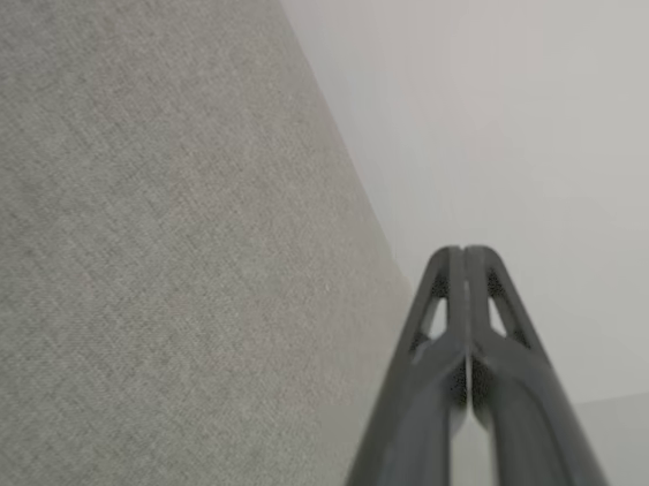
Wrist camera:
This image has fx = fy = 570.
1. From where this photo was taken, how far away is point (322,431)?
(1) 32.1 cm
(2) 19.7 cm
1
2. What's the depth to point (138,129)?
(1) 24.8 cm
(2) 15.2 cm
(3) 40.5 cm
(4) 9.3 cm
1
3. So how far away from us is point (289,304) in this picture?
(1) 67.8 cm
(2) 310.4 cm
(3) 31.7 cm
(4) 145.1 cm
3
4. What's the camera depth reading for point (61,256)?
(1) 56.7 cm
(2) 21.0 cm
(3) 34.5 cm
2
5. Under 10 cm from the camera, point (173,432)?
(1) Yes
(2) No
2
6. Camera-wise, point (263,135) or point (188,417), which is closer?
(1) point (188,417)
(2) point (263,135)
1
